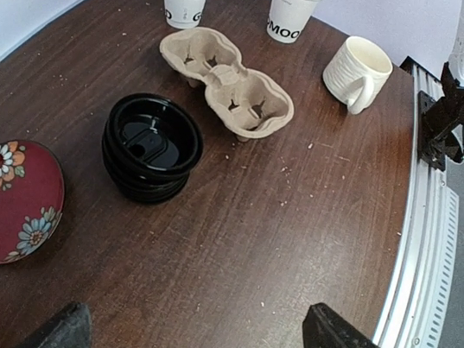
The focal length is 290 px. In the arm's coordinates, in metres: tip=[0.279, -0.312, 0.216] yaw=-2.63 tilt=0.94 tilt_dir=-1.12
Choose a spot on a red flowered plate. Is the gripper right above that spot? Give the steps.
Red flowered plate: at (9, 199)
Spot straight below the gripper: (181, 321)
Error right in the picture ≈ -0.211 m
Error up in the picture ≈ 0.117 m
Picture right, in the arm's axes = (cos(yaw), sin(yaw)) = (cos(-2.63), sin(-2.63)) = (-0.872, -0.490)
Picture up, in the arm's axes = (-sin(yaw), cos(yaw)) = (0.490, -0.872)
Move = error right × picture right + error up × picture up = -0.211 × (-0.872, -0.490) + 0.117 × (0.490, -0.872) = (0.241, 0.001) m
New position = tip + move = (0.279, -0.312) + (0.241, 0.001) = (0.520, -0.311) m
Distance to move = √(0.241² + 0.001²) = 0.241 m
Lined up (within 0.02 m)? 0.241 ≥ 0.02, so no
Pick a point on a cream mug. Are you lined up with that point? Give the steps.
Cream mug: at (359, 70)
Spot straight below the gripper: (181, 321)
Error right in the picture ≈ 0.253 m
Error up in the picture ≈ 0.316 m
Picture right, in the arm's axes = (cos(yaw), sin(yaw)) = (cos(-2.63), sin(-2.63)) = (-0.872, -0.490)
Picture up, in the arm's axes = (-sin(yaw), cos(yaw)) = (0.490, -0.872)
Move = error right × picture right + error up × picture up = 0.253 × (-0.872, -0.490) + 0.316 × (0.490, -0.872) = (-0.066, -0.400) m
New position = tip + move = (0.279, -0.312) + (-0.066, -0.400) = (0.213, -0.712) m
Distance to move = √((-0.066)² + (-0.400)²) = 0.405 m
Lined up (within 0.02 m)? 0.405 ≥ 0.02, so no
